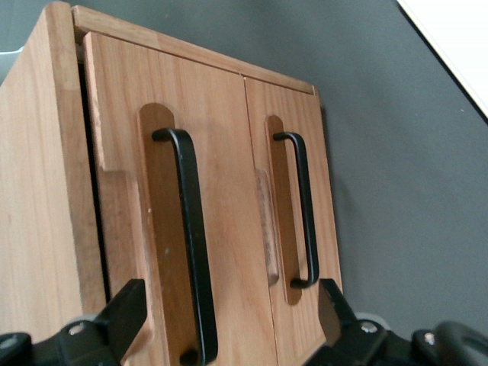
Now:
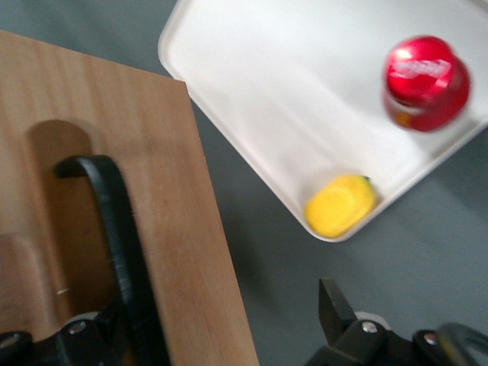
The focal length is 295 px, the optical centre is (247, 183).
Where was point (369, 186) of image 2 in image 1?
out of view
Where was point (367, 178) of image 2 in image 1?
out of view
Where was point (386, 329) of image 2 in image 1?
on the gripper
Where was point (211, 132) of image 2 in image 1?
[452, 95]
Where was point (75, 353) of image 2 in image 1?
on the gripper
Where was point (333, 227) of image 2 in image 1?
out of view
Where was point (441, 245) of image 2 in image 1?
out of view
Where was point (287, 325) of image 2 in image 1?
out of view
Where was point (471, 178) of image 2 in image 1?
out of view
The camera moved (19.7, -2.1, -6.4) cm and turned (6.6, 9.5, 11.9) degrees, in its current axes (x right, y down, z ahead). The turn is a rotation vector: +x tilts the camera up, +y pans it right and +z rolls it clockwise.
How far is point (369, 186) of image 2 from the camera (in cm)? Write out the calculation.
Same point in image 1: out of view, so can't triangulate
Depth by eye ≈ 30.0 cm
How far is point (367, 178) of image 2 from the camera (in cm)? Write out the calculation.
Same point in image 1: out of view, so can't triangulate
Depth by eye ≈ 30.8 cm
